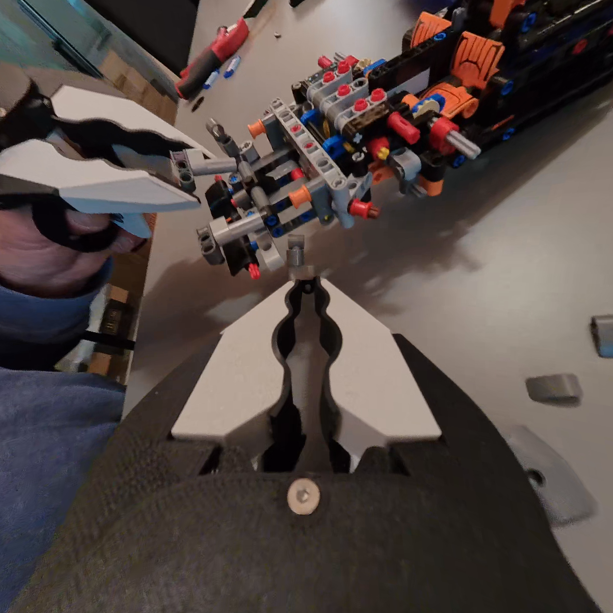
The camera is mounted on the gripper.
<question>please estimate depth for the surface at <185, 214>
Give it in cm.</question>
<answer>34.6</answer>
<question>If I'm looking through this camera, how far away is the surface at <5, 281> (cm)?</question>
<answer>21.3</answer>
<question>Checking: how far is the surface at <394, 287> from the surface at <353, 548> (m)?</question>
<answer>0.132</answer>
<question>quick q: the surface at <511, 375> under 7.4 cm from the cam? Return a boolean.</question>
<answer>false</answer>
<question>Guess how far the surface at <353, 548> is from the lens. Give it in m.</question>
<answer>0.043</answer>
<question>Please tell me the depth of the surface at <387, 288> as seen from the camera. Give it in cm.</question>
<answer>16.0</answer>
